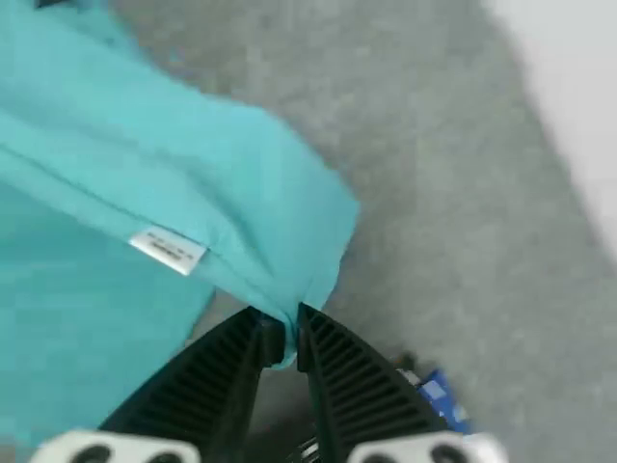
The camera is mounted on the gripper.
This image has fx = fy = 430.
- Not the pixel distance, the real one: how far is point (501, 68) from point (505, 385), in centimeters? Return JSON.
- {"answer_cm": 24}
- Less than 20 centimetres between the lens and point (455, 358)? Return JSON.
- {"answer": false}
- How far into the scene is point (438, 114), counting from the camera, in centimeters? Return JSON.
- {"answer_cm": 29}
- Which is closest to the camera between point (311, 25) and point (221, 370)? Return JSON.
- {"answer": "point (221, 370)"}
- Estimate the camera's range to point (169, 348). [centimeters] Return JSON.
- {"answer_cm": 19}
